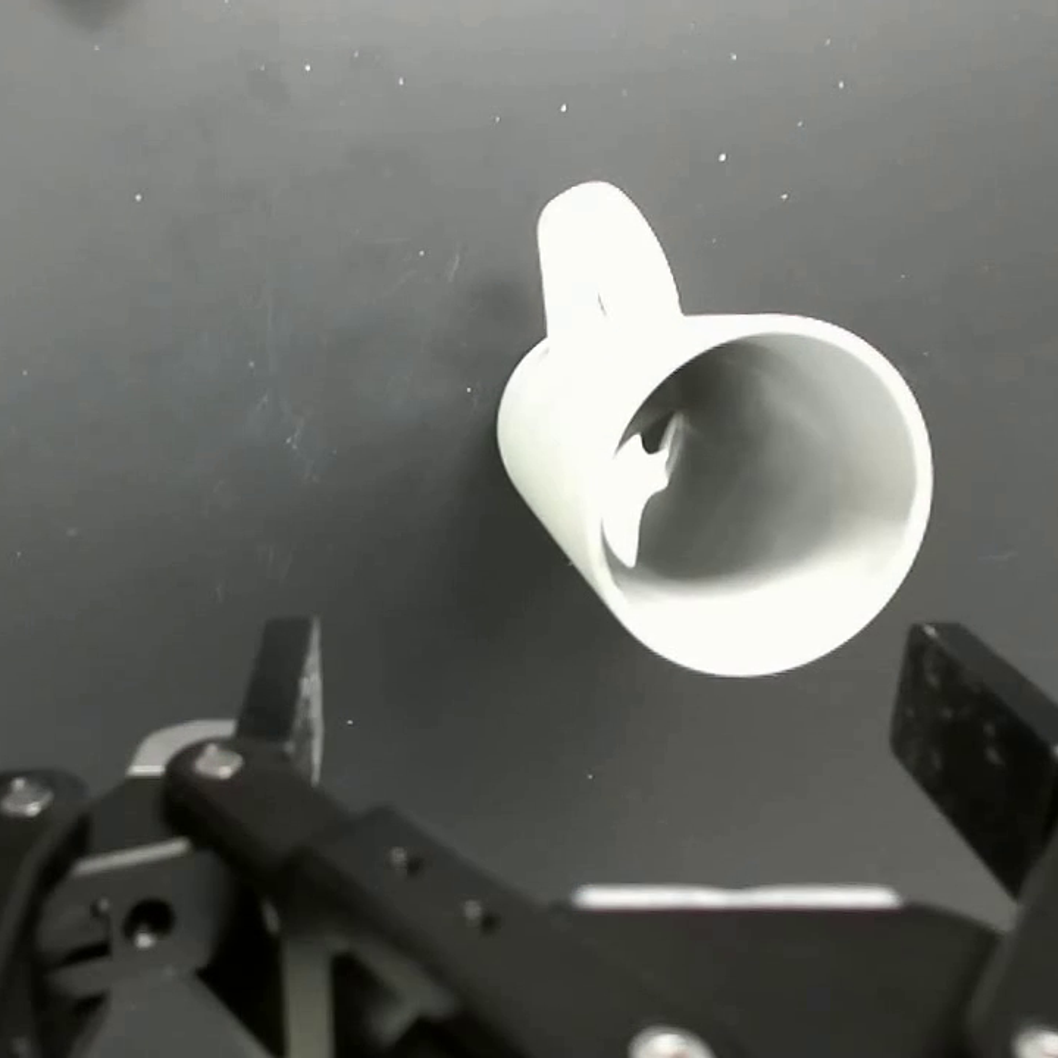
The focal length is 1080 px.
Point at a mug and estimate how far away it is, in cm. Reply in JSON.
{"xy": [710, 435], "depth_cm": 36.5}
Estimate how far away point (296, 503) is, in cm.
36.6
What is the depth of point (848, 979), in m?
0.087
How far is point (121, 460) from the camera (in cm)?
35.4
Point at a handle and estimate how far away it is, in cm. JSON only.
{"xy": [606, 269], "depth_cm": 26.2}
